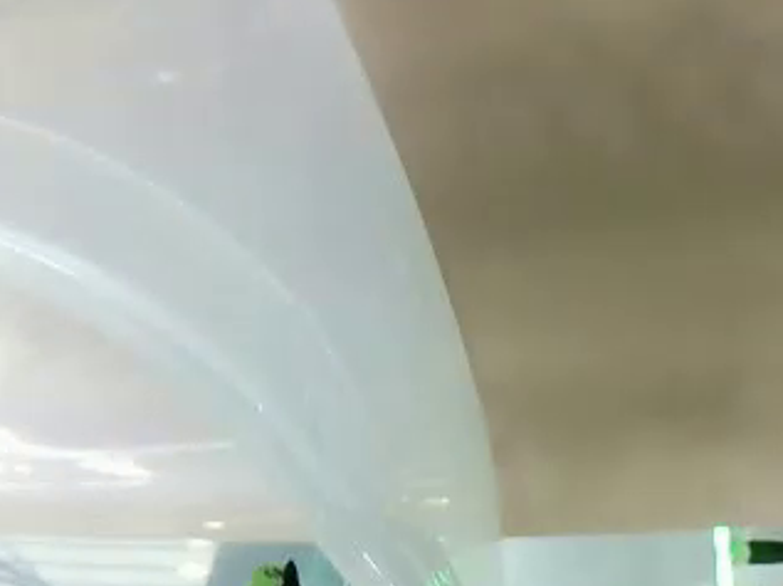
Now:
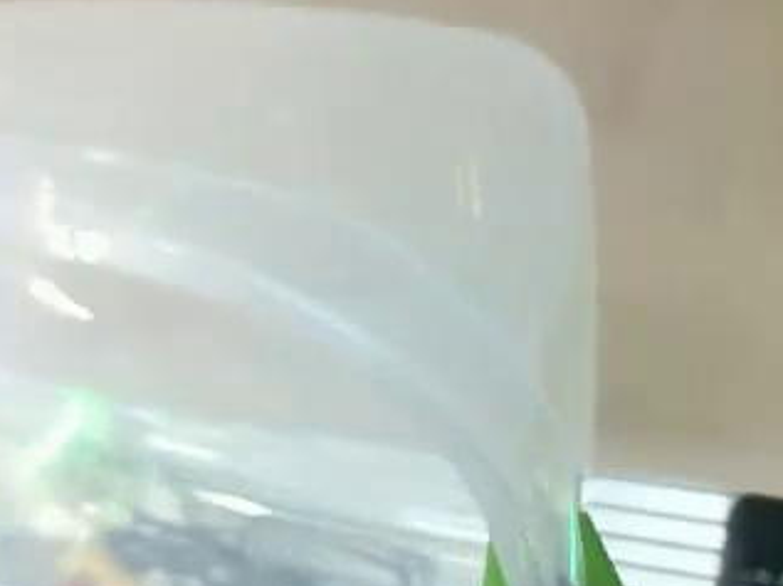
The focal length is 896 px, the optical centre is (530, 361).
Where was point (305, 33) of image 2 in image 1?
out of view
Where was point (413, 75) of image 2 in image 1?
out of view
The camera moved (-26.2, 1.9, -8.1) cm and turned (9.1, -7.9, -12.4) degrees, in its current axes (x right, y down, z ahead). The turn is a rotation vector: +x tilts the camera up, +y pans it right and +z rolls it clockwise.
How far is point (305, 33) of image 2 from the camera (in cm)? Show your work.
In image 1: out of view, so can't triangulate
Estimated depth ≈ 30.6 cm
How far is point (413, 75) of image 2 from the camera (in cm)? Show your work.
In image 1: out of view, so can't triangulate
Estimated depth ≈ 30.0 cm
